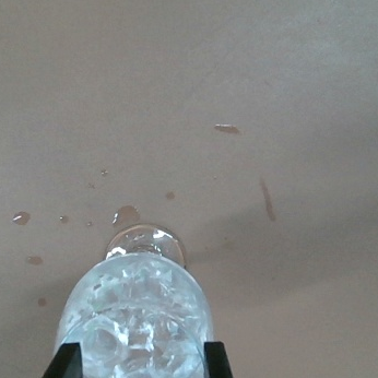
The in-plane displacement between the gripper axis and the ice at column 136, row 344 amounts to 0.3 cm left and 0.4 cm up.
The remaining forward travel before the fingers are even with the ice at column 136, row 344 is 0.8 cm.
